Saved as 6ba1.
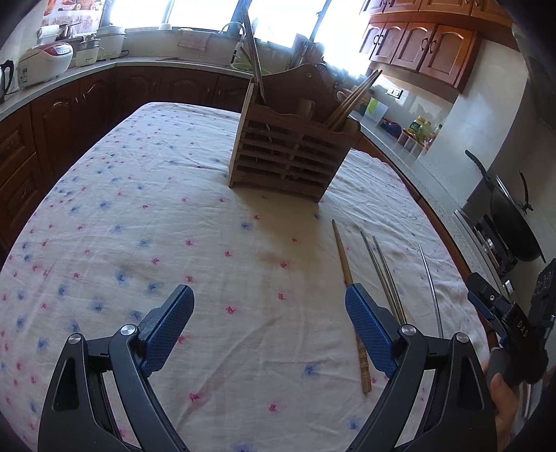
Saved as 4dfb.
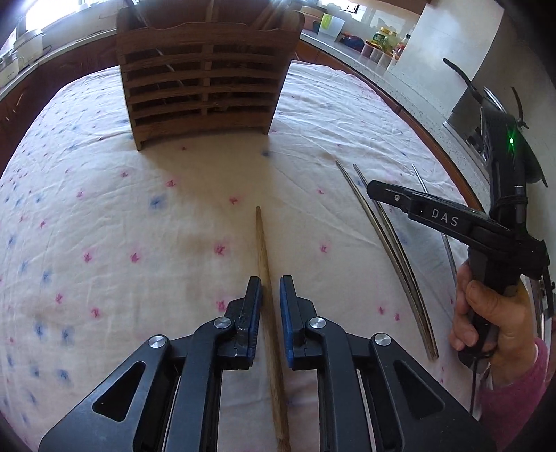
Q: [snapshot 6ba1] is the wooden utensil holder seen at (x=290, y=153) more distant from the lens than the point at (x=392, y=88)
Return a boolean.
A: false
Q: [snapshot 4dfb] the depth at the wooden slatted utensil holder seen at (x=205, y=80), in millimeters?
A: Depth: 141mm.
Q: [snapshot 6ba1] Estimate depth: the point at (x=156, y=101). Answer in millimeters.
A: Around 1032mm.
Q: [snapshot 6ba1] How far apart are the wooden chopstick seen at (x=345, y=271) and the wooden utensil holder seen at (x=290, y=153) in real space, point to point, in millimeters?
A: roughly 159mm
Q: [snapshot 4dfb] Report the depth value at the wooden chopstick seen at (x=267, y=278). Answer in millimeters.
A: Its depth is about 134mm.
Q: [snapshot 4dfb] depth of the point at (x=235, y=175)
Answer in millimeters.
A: About 173mm.
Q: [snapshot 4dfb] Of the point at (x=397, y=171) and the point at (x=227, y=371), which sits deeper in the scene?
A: The point at (x=397, y=171) is further.
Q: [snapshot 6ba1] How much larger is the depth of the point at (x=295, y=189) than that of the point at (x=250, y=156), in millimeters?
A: 44mm farther.
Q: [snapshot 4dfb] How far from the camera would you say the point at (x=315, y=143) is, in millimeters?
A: The point at (x=315, y=143) sits about 227mm away.
